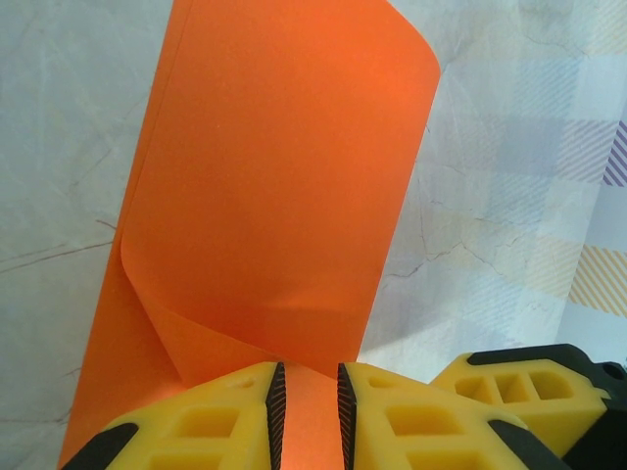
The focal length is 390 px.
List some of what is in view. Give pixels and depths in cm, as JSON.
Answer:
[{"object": "paper", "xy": [284, 195], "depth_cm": 10.4}]

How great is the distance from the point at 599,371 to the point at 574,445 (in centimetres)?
2.4

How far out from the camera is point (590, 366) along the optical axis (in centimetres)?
12.1

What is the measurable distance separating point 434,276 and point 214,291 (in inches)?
4.99

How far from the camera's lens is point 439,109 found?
153 millimetres

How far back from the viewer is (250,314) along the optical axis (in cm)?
10.6

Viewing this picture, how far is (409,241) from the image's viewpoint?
0.529 feet

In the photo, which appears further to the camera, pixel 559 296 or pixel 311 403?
pixel 559 296

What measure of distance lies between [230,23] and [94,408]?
0.087 metres

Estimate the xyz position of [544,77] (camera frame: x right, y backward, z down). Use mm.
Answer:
(145, -234, -97)

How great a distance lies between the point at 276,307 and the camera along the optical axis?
112 mm

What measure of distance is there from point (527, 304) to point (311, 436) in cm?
28.2

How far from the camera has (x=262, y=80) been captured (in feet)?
0.300

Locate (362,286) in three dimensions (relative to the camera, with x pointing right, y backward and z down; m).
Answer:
(0.020, -0.143, 0.019)

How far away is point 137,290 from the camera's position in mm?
82

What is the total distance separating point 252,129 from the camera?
0.304 feet

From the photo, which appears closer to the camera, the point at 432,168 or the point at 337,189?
the point at 337,189

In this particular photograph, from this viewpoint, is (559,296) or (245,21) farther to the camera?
(559,296)
